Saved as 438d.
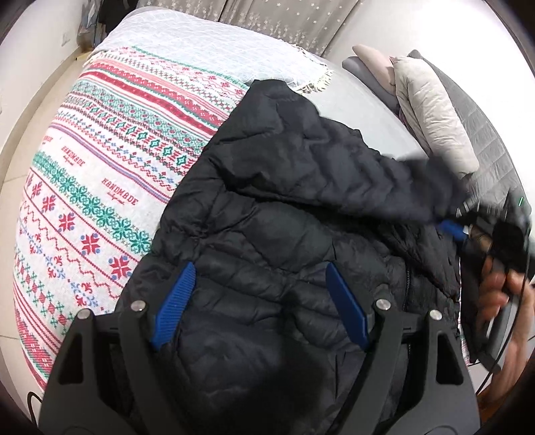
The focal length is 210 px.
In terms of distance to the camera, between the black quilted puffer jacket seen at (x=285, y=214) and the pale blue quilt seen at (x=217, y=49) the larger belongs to the pale blue quilt.
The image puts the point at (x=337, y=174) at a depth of 18 cm.
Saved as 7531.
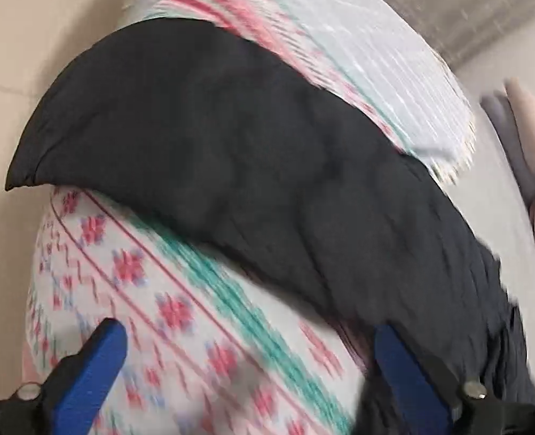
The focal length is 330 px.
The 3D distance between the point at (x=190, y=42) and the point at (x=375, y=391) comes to 22 cm.
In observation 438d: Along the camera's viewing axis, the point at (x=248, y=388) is 8 cm out.
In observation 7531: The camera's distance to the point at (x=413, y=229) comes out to 21 cm.
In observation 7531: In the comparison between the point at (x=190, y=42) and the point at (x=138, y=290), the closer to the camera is the point at (x=138, y=290).
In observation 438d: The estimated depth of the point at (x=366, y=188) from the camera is 19 cm.
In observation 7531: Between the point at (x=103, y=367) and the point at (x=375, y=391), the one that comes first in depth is the point at (x=103, y=367).
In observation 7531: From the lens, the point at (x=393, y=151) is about 23 cm away.
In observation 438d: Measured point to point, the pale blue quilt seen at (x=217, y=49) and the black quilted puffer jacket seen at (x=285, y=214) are 47 cm apart.
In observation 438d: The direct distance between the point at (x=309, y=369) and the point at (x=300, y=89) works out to 51 cm.
